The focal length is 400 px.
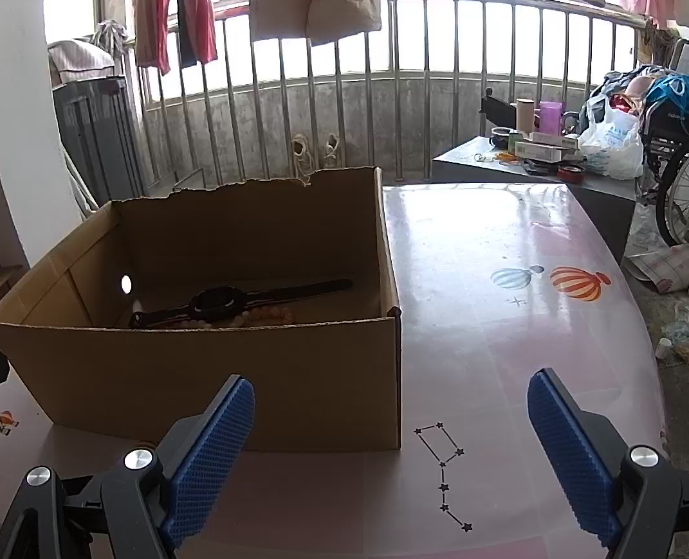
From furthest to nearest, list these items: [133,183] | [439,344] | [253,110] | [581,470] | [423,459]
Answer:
[253,110], [133,183], [439,344], [423,459], [581,470]

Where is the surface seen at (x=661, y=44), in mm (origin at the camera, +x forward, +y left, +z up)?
(1337, -1680, 1305)

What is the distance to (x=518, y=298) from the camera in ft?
1.162

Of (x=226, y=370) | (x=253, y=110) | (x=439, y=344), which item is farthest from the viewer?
(x=253, y=110)

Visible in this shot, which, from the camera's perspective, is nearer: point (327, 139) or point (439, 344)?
point (439, 344)

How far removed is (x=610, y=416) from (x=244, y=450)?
0.258m

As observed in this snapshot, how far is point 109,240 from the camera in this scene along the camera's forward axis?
1.230 feet

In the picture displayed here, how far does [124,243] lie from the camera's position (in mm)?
405

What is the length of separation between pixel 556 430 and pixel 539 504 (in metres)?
0.147

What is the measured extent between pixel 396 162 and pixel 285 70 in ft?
2.561

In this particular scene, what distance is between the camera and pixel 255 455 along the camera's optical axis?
0.797 feet

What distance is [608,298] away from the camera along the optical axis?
1.092ft

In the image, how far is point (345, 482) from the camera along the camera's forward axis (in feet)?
0.724

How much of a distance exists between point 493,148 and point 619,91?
0.696m

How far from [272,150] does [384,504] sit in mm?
2117

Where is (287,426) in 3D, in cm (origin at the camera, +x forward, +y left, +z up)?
(22.4, 3.6, -8.7)

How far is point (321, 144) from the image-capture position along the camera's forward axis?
2050 mm

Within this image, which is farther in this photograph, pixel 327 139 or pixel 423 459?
pixel 327 139

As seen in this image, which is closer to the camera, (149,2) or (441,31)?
(149,2)

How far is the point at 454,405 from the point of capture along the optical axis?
261 mm

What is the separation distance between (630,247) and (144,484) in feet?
5.616

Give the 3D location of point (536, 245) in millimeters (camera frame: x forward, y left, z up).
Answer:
(433, -228, 41)

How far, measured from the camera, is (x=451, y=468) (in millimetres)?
218
